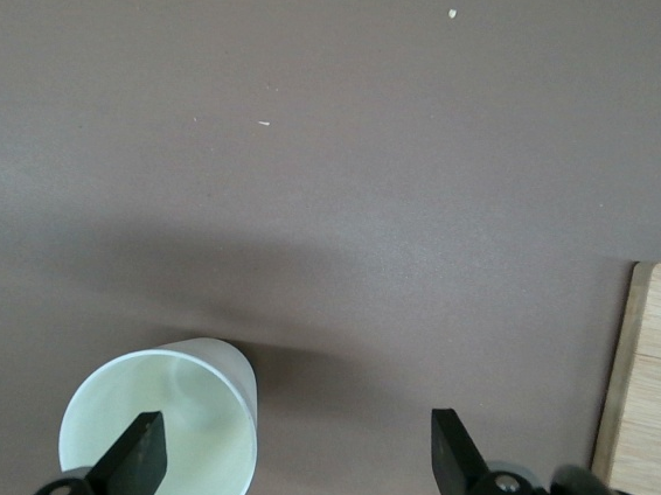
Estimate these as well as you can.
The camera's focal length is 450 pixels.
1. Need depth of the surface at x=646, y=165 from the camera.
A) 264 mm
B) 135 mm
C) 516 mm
A
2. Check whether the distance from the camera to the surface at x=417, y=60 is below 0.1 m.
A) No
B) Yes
A
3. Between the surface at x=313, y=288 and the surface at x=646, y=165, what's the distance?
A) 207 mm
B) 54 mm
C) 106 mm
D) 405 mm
A
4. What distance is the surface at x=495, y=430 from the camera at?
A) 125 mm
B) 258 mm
B
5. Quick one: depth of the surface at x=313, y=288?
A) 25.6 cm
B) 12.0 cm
A
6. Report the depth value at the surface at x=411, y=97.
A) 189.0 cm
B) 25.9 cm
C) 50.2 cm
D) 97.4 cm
B
